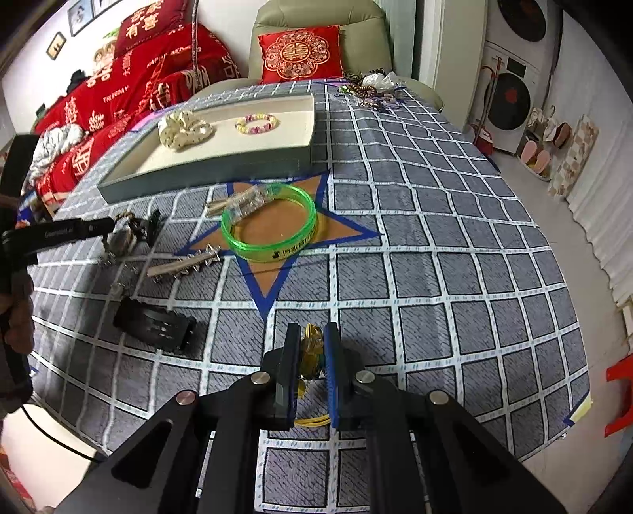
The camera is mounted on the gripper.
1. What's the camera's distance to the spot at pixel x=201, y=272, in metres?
approx. 0.175 metres
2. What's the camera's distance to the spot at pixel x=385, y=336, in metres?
approx. 0.141 metres
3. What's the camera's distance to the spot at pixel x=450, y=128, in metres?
approx. 0.317 metres
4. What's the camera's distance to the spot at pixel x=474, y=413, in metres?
approx. 0.106 metres
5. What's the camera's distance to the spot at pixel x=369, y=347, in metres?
approx. 0.138 metres
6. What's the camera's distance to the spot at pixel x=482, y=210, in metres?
approx. 0.200 metres
